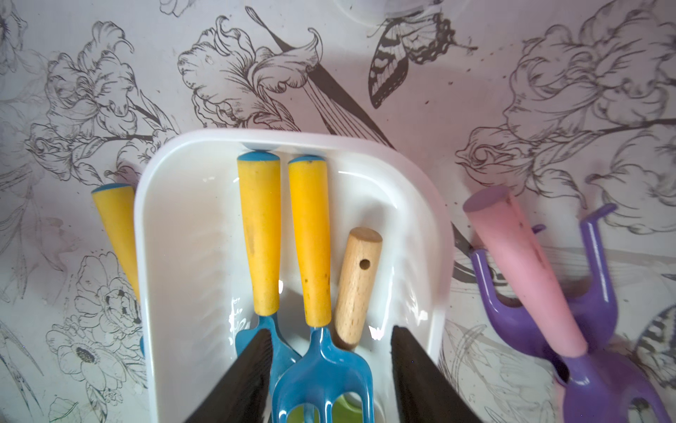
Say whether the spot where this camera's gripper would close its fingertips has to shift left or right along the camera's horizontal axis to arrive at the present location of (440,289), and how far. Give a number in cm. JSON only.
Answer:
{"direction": "right", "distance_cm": 4.7}

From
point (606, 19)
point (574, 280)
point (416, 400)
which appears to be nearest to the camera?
point (416, 400)

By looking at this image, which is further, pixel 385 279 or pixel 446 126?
pixel 385 279

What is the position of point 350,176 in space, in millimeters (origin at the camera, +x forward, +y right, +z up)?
(166, 13, 20)

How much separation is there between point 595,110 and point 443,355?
178mm

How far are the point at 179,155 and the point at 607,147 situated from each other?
9.59 inches

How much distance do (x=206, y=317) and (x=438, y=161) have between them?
0.20m

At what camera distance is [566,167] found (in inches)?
5.77

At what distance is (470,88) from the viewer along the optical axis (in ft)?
0.49

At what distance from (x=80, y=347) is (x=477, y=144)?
0.41 metres

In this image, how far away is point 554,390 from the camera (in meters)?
0.17

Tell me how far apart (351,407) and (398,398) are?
0.12 metres

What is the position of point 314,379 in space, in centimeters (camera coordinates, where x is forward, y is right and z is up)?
(16.1, -1.2, -10.9)

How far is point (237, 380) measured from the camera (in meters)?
0.07

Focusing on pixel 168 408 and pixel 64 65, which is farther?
pixel 64 65

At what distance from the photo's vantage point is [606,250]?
0.15m

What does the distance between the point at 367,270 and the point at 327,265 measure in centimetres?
2.6

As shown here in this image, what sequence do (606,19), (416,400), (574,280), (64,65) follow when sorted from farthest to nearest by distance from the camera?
(64,65) > (574,280) > (606,19) > (416,400)

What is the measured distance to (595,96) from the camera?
0.453ft

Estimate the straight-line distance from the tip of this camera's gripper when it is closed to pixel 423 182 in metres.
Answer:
0.07

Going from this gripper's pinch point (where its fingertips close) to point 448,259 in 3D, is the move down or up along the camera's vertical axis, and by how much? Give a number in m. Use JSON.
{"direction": "up", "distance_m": 0.029}

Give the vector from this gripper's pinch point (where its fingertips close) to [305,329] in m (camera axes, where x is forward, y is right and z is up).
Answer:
(0.099, -0.022, -0.042)

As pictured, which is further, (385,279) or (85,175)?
(85,175)

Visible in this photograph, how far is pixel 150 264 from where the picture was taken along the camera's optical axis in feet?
0.44

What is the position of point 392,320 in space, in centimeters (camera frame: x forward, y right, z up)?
(18.0, 4.6, -8.0)

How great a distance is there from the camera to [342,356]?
0.16 metres

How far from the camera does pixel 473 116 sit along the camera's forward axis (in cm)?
15.0
